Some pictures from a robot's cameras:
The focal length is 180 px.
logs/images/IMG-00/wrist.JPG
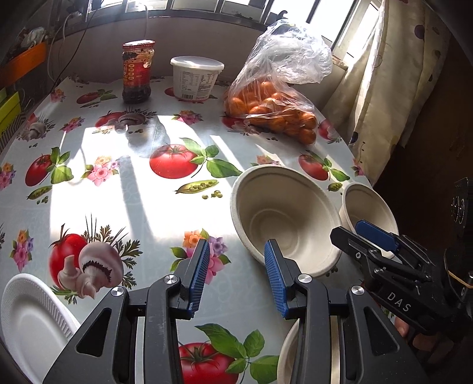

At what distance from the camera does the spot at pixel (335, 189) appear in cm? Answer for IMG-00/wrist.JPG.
about 30 cm
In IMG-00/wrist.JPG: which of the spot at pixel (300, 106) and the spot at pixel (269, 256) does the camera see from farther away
the spot at pixel (300, 106)
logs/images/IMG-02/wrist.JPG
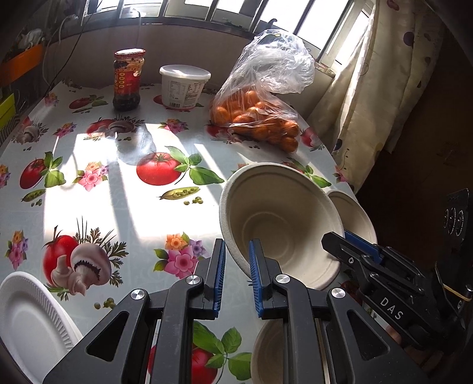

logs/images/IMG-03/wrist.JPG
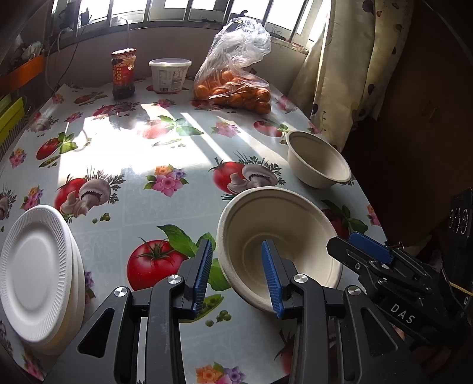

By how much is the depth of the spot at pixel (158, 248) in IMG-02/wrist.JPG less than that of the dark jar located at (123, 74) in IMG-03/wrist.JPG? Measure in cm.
13 cm
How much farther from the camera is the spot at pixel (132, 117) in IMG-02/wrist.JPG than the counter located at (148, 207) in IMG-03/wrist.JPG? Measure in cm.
10 cm
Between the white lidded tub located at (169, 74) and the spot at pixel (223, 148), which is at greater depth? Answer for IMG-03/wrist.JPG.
the white lidded tub located at (169, 74)
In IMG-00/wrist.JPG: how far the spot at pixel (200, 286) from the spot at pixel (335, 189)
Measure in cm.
about 30 cm
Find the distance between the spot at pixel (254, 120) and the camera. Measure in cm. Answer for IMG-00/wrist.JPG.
about 33 cm
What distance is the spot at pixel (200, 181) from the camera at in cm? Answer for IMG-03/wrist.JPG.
about 25 cm
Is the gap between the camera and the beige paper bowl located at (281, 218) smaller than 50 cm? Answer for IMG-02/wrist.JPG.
yes
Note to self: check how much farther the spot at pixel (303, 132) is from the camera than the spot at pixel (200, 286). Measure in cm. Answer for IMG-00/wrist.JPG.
about 25 cm
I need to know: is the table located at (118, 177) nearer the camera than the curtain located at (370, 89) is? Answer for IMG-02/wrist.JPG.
yes
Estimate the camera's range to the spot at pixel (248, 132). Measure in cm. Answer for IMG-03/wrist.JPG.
about 35 cm
